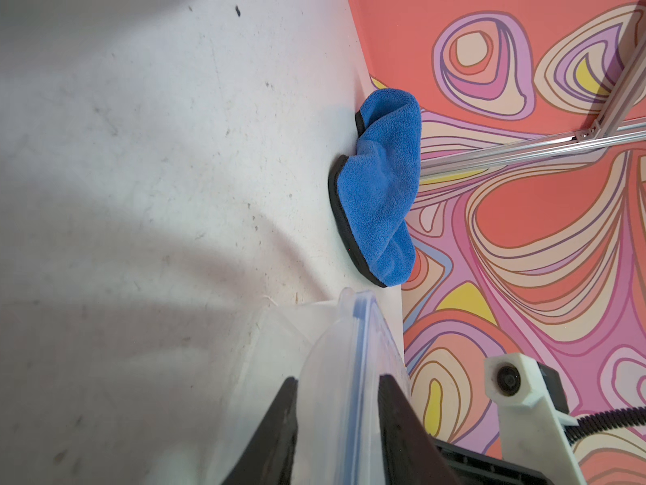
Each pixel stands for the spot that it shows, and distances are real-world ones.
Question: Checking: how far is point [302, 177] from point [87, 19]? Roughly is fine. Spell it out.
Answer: Thirteen centimetres.

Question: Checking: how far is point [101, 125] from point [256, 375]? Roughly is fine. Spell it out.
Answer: Eleven centimetres.

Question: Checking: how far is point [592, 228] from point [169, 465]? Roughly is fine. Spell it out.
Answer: Seventy-three centimetres.

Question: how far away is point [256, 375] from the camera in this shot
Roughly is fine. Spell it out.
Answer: Thirteen centimetres.

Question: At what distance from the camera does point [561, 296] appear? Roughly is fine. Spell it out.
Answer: Forty-nine centimetres.

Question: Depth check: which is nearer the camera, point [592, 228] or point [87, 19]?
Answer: Point [87, 19].

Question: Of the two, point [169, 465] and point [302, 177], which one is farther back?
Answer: Point [302, 177].

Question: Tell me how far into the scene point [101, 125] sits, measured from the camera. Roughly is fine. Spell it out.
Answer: Eight centimetres.

